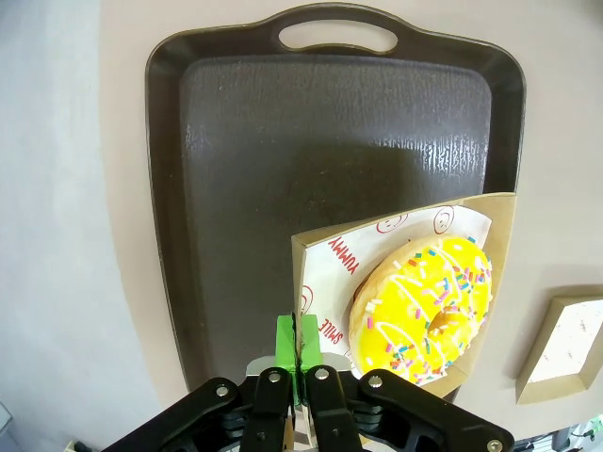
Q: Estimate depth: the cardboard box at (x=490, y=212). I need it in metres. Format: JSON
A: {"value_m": 0.162}
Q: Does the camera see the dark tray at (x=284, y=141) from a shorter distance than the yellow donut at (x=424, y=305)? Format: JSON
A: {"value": false}
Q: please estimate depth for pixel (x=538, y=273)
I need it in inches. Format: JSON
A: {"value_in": 10.9}
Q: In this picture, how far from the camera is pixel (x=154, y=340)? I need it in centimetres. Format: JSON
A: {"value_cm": 34.6}
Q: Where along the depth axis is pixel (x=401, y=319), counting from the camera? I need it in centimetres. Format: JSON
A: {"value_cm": 14.4}
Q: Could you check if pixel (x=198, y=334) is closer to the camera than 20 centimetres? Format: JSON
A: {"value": false}
